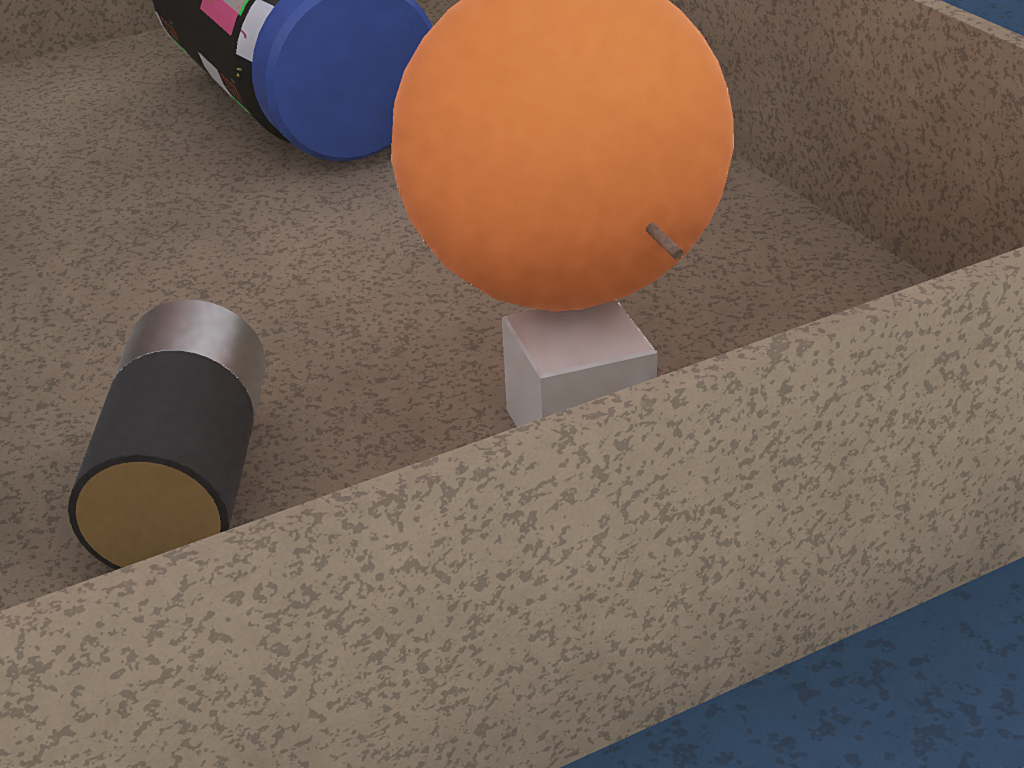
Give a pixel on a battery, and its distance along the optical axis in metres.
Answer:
(170, 435), 0.326 metres

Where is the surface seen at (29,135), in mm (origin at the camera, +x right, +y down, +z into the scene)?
(-160, -83, 528)

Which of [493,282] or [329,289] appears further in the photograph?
[329,289]

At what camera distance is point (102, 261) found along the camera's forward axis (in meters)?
0.45

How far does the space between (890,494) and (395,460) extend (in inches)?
4.70

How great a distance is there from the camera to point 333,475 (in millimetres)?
365

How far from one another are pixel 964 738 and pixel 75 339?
24.7cm

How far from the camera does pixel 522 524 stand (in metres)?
0.26

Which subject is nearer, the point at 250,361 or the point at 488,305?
the point at 250,361

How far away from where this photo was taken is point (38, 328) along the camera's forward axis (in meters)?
0.42

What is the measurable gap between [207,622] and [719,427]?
0.301 ft

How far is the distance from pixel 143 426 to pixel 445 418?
81mm

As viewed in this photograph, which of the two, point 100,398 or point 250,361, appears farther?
point 100,398

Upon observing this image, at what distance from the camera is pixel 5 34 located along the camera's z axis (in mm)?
576

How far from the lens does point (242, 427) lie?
34.8 cm

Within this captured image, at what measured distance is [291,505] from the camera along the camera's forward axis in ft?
1.17

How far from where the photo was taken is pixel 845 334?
0.898 ft

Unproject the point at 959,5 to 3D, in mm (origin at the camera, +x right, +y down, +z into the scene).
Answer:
(168, -142, 596)
